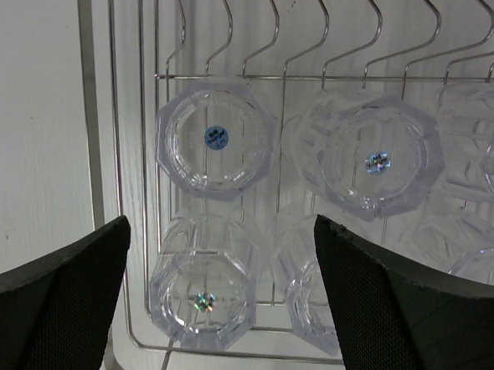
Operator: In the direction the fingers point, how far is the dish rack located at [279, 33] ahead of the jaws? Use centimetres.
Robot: 18.4 cm
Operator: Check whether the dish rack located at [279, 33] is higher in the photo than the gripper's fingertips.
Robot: yes
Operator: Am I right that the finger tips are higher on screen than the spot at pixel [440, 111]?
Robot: no
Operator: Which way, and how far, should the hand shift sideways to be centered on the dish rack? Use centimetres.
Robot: 4.8 cm right
